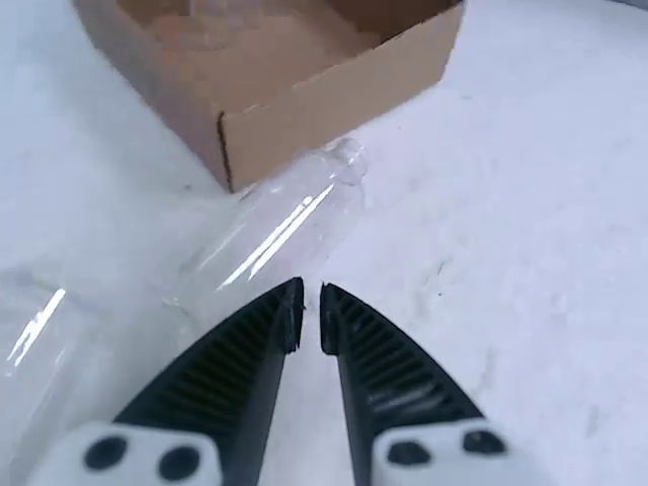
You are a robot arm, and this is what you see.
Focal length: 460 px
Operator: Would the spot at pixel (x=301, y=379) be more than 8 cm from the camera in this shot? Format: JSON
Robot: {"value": true}
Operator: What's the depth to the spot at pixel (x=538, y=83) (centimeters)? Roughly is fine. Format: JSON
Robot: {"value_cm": 29}
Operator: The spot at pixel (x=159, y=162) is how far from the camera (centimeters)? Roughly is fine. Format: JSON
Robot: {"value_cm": 23}
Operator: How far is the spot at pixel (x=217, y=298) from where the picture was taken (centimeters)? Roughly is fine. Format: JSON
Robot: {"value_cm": 19}
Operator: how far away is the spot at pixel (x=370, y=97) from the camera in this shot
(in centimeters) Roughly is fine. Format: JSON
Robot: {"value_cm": 24}
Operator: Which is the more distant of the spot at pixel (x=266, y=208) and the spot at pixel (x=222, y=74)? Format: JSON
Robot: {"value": "spot at pixel (x=222, y=74)"}
